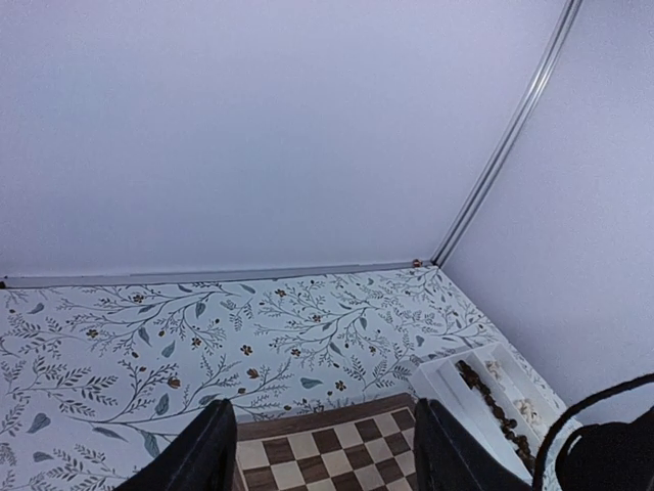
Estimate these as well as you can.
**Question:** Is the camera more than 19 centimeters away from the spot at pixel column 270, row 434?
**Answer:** Yes.

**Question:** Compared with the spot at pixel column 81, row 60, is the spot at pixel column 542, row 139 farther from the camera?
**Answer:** Yes.

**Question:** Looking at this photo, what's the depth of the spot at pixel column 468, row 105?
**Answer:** ~65.0 centimeters.

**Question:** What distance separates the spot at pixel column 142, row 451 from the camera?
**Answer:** ~28.6 centimeters.

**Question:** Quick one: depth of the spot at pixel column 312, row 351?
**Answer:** ~50.4 centimeters.

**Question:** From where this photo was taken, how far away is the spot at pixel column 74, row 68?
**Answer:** ~29.0 centimeters.

